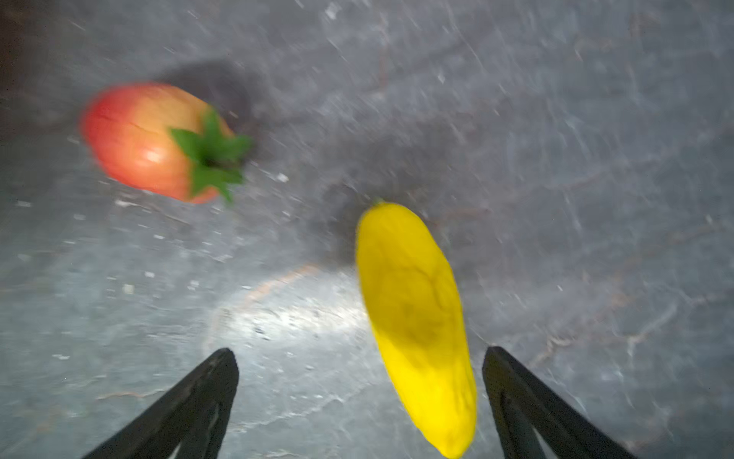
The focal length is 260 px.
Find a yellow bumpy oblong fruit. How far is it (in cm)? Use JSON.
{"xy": [406, 276], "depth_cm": 11.9}
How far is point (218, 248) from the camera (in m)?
0.17
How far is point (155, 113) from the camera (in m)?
0.11
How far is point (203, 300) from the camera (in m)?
0.17
